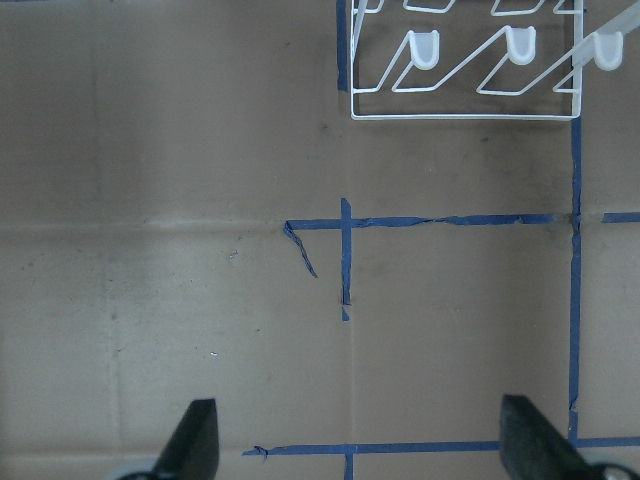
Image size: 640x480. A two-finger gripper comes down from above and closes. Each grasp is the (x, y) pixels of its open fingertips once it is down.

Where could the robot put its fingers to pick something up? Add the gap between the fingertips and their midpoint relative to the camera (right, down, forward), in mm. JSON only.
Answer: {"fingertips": [[470, 79], [533, 22]], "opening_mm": 62, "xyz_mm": [132, -139, 342]}

